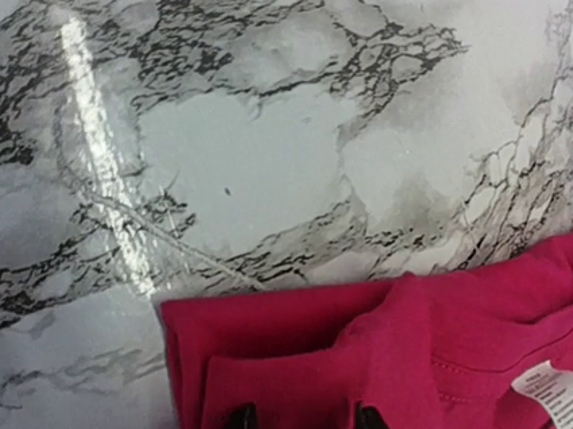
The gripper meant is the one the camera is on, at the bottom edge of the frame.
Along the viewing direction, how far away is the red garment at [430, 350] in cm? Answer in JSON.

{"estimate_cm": 13.0}

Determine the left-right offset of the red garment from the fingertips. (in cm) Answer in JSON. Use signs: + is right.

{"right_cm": 3.8}

